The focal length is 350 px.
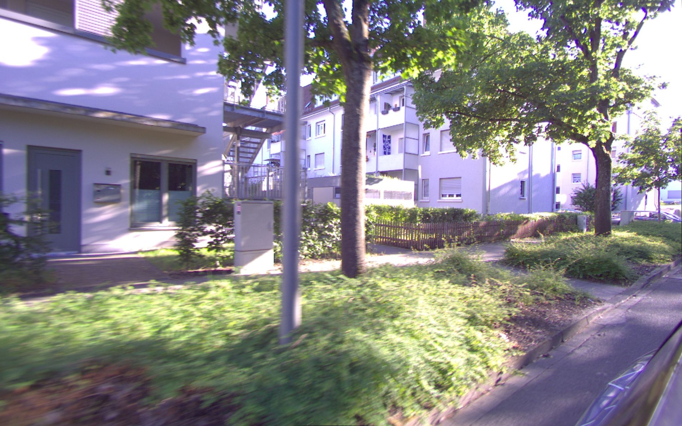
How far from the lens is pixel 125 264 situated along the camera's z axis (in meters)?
7.32

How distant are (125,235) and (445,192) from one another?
18.9 meters

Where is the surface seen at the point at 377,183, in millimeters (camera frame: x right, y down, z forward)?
(1798, -1077, 15420)

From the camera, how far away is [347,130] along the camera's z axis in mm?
4391

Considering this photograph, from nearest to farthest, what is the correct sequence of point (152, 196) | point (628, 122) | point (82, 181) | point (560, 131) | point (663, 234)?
point (82, 181) → point (152, 196) → point (560, 131) → point (663, 234) → point (628, 122)

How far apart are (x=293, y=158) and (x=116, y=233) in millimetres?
8625

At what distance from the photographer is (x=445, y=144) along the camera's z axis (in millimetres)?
23208

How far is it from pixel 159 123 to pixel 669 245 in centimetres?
1580

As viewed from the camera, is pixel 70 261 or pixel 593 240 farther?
pixel 593 240

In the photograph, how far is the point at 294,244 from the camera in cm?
885

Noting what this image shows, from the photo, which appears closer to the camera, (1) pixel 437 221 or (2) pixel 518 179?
(1) pixel 437 221

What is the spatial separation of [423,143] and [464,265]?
18650 millimetres

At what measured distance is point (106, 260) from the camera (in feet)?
25.2

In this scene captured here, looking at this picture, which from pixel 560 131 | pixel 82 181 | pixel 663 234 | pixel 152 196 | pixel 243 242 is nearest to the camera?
pixel 243 242

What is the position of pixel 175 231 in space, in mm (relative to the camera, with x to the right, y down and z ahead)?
(-3106, 412, 6803)

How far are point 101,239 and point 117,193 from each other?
118 centimetres

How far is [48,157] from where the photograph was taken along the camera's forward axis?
8359 millimetres

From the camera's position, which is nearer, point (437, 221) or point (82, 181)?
point (82, 181)

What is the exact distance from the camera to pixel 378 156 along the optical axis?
2597cm

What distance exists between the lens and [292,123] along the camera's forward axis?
2552 mm

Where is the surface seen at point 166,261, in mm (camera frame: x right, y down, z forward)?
(-3597, 1066, 7463)

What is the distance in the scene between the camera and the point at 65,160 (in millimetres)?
8577

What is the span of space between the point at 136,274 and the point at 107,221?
11.2ft
